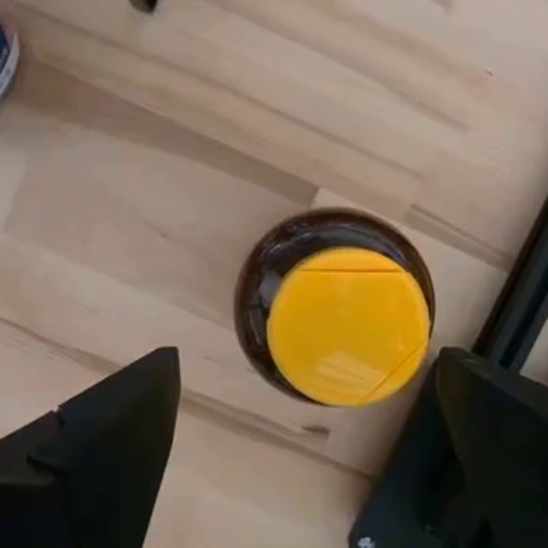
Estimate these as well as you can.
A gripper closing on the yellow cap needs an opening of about 2 inches.
